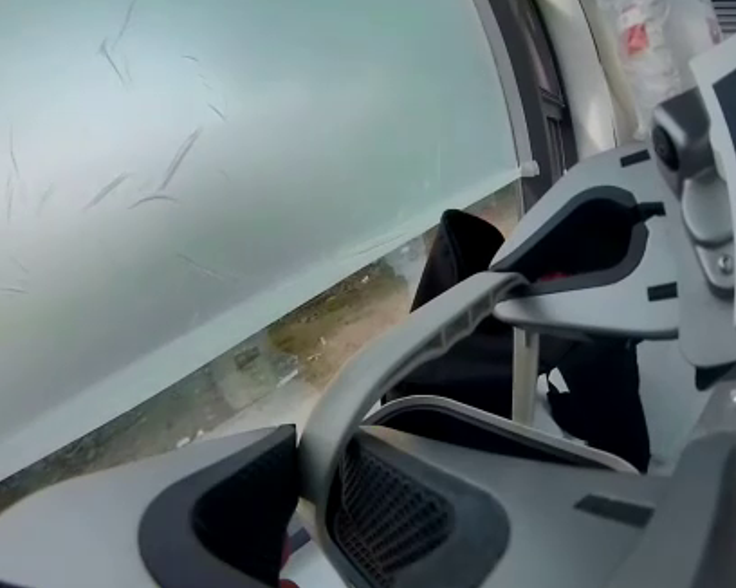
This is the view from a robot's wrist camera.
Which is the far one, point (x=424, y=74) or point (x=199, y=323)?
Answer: point (x=424, y=74)
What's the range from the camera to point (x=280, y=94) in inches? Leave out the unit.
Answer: 11.9
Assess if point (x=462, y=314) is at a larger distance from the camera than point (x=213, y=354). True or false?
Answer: false
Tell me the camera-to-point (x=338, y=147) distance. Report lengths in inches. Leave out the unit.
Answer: 15.0
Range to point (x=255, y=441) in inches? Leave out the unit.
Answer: 3.1
